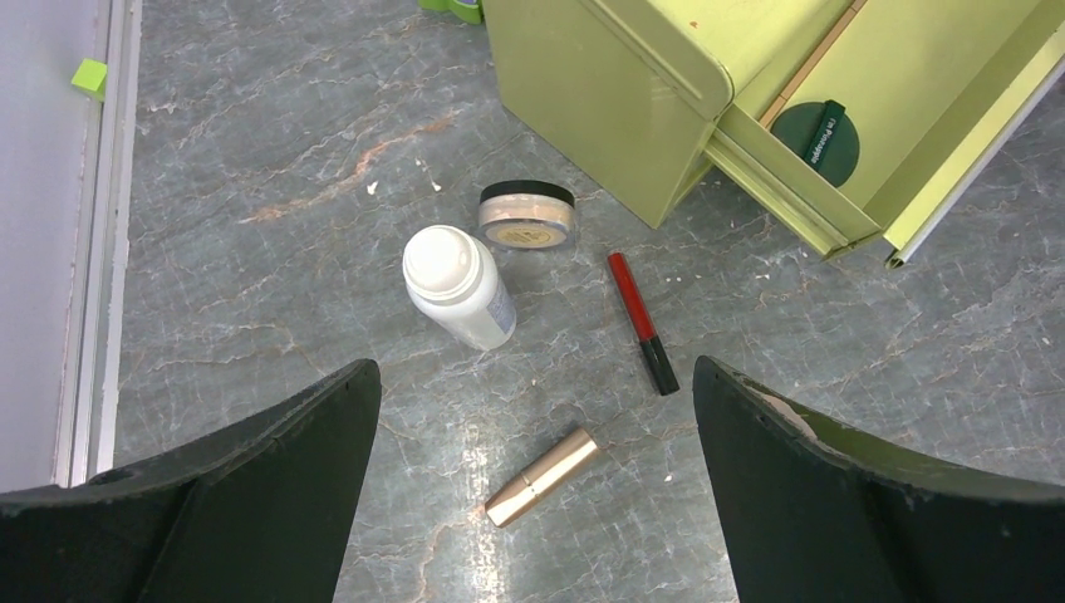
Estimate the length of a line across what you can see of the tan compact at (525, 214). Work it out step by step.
Physical size ≈ 5.9 cm
Edge pixels: (479, 214), (574, 214)
Size in the image = 574 - 479 = 95 px
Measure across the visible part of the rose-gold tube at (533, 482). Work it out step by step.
Physical size ≈ 7.9 cm
Edge pixels: (489, 518), (591, 438)
Size in the image = √((591 - 489)² + (518 - 438)²) = 130 px
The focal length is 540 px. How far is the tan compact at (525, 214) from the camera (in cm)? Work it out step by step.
Depth = focal length · physical size / size in the image = 540 · 5.9 / 95 = 33.5 cm
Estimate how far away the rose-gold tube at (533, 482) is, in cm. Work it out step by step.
Depth = focal length · physical size / size in the image = 540 · 7.9 / 130 = 32.8 cm
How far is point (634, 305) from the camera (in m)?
0.361
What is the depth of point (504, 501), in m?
0.334
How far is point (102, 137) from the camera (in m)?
0.444
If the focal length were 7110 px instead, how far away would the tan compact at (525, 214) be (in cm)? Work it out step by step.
Depth = focal length · physical size / size in the image = 7110 · 5.9 / 95 = 441.6 cm
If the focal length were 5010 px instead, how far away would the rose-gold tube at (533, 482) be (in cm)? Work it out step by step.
Depth = focal length · physical size / size in the image = 5010 · 7.9 / 130 = 304.5 cm
